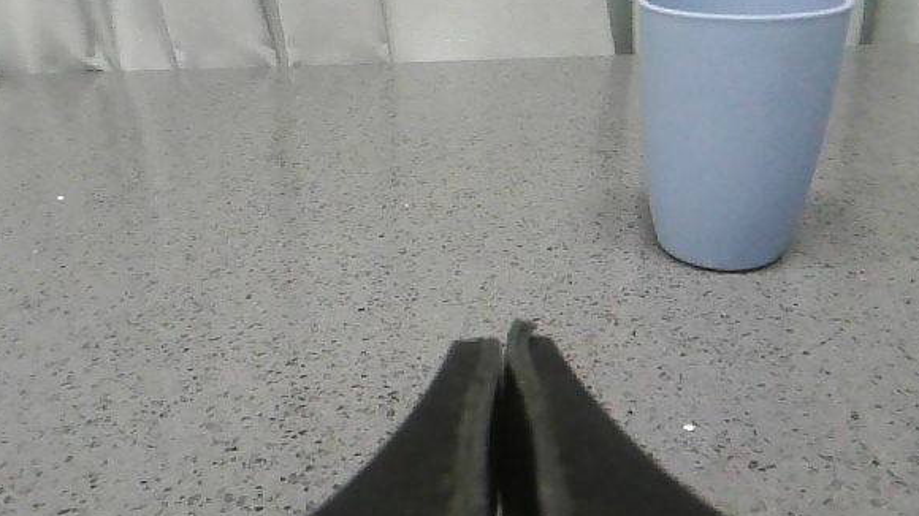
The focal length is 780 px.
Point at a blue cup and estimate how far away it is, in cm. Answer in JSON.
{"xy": [740, 57], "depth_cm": 26.7}
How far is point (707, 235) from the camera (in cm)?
30.9
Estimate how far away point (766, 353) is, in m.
0.265
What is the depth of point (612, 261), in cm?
32.8
